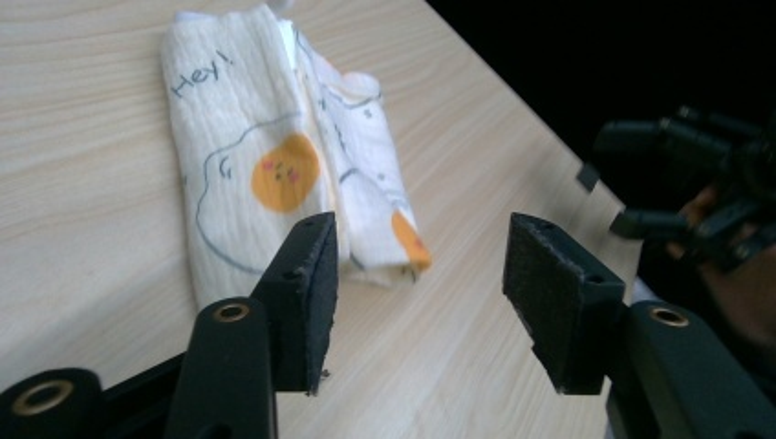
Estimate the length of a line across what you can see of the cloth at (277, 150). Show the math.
Actual size ≈ 11.8 cm
Endpoints: (180, 165), (388, 135)
Size in pixels = √((388 − 180)² + (165 − 135)²) = 210 px
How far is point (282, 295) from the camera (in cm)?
7.2
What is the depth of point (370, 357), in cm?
18.7
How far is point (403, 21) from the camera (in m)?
0.397
